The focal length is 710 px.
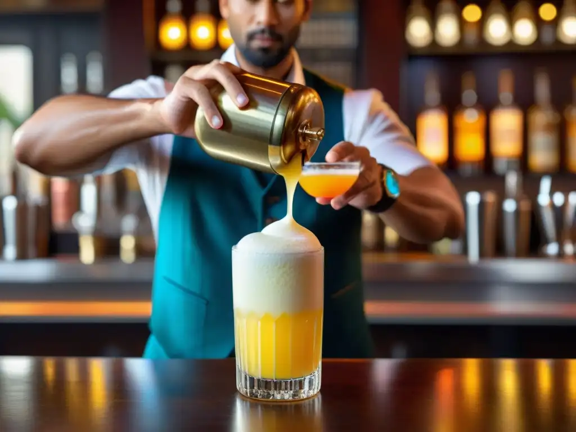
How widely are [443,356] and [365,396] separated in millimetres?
1656

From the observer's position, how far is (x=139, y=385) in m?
0.91

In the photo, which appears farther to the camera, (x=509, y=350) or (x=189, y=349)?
(x=509, y=350)

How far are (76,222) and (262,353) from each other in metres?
2.56

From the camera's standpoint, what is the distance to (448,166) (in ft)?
11.6

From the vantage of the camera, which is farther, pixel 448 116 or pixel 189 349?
pixel 448 116

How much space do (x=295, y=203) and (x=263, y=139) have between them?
578 mm

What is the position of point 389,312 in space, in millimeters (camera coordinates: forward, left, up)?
(2480, -356, -338)

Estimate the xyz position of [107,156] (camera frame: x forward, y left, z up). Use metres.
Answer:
(1.40, 0.36, 0.12)

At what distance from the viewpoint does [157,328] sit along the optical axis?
1.46 m

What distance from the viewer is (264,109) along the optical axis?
0.93 meters

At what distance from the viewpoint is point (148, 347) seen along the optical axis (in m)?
1.49

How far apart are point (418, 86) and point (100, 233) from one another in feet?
5.58

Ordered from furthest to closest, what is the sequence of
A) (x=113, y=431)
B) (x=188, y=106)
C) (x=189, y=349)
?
(x=189, y=349), (x=188, y=106), (x=113, y=431)

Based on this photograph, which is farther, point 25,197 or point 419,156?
point 25,197

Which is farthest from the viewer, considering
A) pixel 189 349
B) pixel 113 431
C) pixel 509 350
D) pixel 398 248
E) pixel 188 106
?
pixel 398 248

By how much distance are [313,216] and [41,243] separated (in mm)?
1636

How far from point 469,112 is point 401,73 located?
0.38 meters

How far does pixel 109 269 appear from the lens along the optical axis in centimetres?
259

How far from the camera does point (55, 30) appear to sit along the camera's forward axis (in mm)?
3592

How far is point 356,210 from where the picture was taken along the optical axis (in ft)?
5.09

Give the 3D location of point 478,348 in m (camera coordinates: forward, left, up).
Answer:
(2.47, -0.67, -0.46)

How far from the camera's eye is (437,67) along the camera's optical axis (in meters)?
3.50
